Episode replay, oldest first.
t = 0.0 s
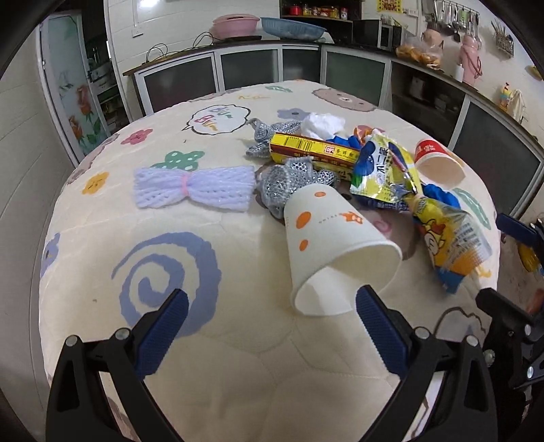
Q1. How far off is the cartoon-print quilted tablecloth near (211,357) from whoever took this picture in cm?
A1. 12.7 centimetres or so.

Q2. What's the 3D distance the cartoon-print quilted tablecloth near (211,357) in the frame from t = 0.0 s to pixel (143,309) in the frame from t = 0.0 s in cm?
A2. Roughly 7.3 centimetres in a straight line.

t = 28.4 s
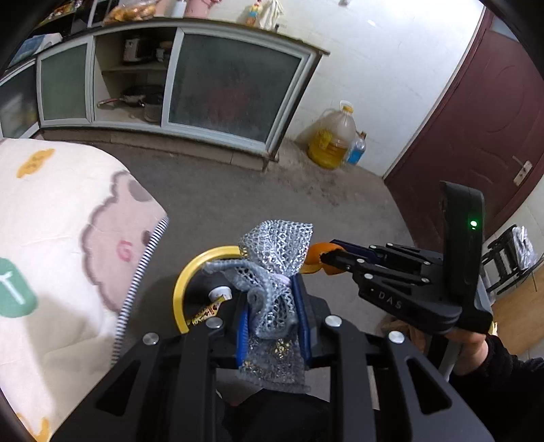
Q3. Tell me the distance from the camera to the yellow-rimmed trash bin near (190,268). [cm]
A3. The camera is 41.2 centimetres from the yellow-rimmed trash bin near (190,268).

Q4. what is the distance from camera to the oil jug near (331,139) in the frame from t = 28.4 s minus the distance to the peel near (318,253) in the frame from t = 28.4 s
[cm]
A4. It's 109.4 centimetres farther away.

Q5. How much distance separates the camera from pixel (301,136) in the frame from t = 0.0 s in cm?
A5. Maybe 22.7 centimetres.

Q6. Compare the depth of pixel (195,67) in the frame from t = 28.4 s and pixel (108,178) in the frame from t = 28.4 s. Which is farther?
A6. Pixel (195,67) in the frame from t = 28.4 s is further away.

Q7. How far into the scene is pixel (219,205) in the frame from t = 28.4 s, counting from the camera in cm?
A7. That's 90.4 centimetres.

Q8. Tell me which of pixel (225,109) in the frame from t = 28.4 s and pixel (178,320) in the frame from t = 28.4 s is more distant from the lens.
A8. Pixel (225,109) in the frame from t = 28.4 s is more distant.

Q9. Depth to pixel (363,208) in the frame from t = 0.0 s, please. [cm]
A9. That's 21.5 centimetres.

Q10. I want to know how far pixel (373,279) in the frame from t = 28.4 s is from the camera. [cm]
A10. Its depth is about 14.1 centimetres.

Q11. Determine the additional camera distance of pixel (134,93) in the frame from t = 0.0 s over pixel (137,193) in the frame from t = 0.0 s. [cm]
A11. About 88.1 centimetres further away.

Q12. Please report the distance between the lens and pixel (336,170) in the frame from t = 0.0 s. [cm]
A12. The camera is 21.8 centimetres from pixel (336,170) in the frame from t = 0.0 s.

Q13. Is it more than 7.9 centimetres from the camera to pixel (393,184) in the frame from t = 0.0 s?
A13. Yes.

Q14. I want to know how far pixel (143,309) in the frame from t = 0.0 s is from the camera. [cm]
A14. 14.7 centimetres, roughly.

